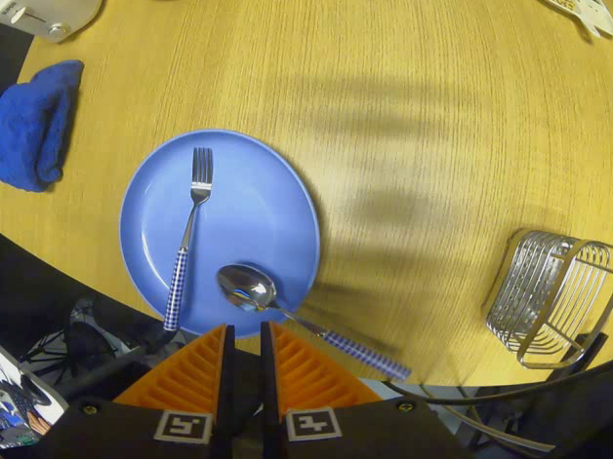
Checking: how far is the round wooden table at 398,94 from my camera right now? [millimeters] The camera is 247 millimeters from the round wooden table at 398,94.
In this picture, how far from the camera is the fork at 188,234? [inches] Somewhere near 11.2 inches.
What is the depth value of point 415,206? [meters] Approximately 0.258 meters.
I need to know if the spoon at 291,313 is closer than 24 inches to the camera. yes
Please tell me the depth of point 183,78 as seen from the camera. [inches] 11.2 inches from the camera.
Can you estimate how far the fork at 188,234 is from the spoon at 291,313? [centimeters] They're about 12.6 centimeters apart.
